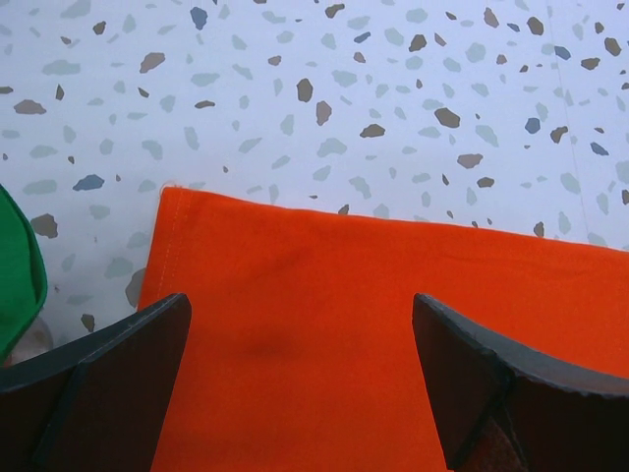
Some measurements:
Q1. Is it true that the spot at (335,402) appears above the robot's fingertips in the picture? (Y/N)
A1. N

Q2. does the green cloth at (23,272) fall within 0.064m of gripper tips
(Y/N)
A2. N

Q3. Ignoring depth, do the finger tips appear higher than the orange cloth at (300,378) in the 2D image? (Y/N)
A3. Y

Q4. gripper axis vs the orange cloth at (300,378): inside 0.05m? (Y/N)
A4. N

